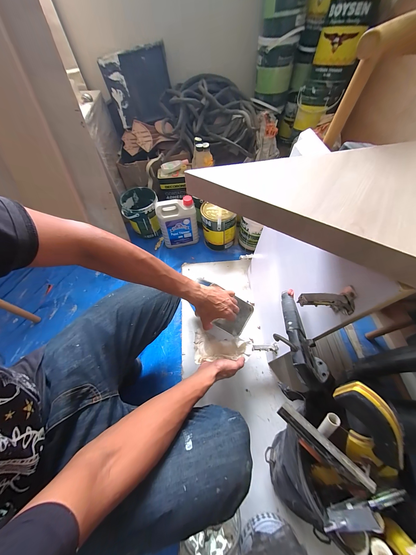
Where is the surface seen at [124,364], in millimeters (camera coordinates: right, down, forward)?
(-198, 204, 446)

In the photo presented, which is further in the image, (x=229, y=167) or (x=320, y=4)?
(x=320, y=4)

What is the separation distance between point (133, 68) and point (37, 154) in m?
0.56

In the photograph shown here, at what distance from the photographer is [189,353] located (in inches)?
27.68

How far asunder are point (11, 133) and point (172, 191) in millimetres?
655

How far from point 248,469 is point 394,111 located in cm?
112.3

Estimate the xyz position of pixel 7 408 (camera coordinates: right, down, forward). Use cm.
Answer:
(-24.7, 16.1, 23.3)

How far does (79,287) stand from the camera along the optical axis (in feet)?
2.84

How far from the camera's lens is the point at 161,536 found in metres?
0.28

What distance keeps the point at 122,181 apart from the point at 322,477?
49.72 inches

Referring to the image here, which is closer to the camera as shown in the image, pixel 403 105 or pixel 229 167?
pixel 229 167

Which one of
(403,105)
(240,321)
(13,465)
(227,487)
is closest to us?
(13,465)

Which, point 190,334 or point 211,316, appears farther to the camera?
point 190,334

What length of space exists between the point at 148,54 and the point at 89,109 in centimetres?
36.8

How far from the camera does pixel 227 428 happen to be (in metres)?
0.36

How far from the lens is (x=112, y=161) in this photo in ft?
2.92

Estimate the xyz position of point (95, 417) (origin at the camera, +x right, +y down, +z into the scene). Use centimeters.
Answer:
(-20.9, 26.1, 35.2)

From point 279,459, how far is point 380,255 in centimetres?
49.8

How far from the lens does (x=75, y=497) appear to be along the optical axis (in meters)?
0.21

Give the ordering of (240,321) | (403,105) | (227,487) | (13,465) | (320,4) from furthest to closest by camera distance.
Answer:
1. (320,4)
2. (403,105)
3. (240,321)
4. (227,487)
5. (13,465)

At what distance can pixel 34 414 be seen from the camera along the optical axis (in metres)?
0.27

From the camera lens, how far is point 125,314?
45.3cm

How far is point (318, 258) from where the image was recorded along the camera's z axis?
0.64 meters
